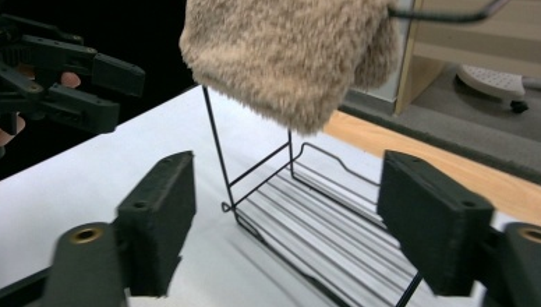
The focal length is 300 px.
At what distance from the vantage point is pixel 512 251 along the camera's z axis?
6.5 centimetres

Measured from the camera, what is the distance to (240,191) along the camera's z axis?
0.420 metres

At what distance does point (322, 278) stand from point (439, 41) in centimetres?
130.9

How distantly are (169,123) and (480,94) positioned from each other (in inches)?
67.51

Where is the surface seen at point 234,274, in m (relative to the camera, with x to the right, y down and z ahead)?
(-0.039, 0.131, 0.328)

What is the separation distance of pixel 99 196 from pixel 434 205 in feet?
1.528

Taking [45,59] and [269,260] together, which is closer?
[45,59]

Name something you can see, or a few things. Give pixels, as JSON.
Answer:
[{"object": "wire rack", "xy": [314, 214]}, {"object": "towel", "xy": [289, 49]}]

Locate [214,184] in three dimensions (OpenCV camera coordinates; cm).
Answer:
(-8.2, 4.5, 43.6)

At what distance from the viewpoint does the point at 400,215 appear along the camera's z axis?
0.097 metres

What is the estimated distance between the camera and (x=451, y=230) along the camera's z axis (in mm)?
75

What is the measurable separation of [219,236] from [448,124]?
1.457 metres

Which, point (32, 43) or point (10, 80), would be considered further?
point (32, 43)

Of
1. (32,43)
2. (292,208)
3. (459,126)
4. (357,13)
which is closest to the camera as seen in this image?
(357,13)

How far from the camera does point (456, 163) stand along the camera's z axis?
0.452 m

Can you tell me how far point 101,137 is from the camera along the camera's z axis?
0.560 metres

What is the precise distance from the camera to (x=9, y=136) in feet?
0.775

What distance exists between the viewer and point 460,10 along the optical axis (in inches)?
45.83
